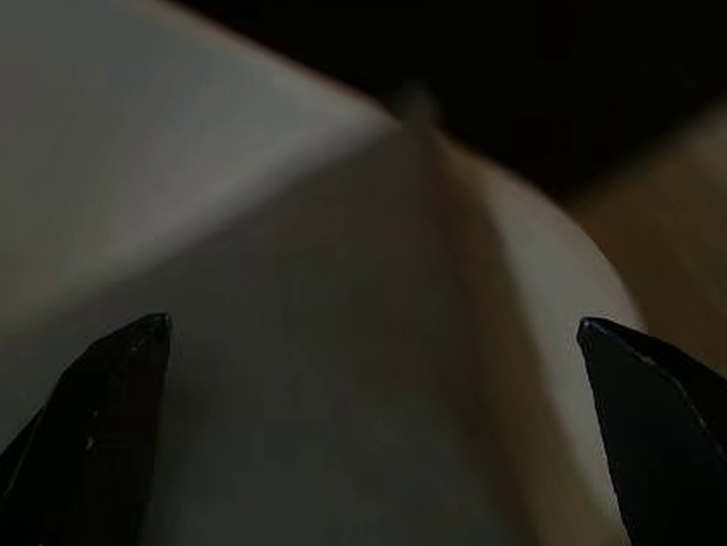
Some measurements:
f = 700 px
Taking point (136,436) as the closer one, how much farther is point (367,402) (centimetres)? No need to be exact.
roughly 20 centimeters

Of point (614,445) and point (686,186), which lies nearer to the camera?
point (614,445)

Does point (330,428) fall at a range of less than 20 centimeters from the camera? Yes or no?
no

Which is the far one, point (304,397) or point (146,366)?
point (304,397)

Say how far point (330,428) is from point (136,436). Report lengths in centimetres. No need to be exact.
roughly 20 centimeters

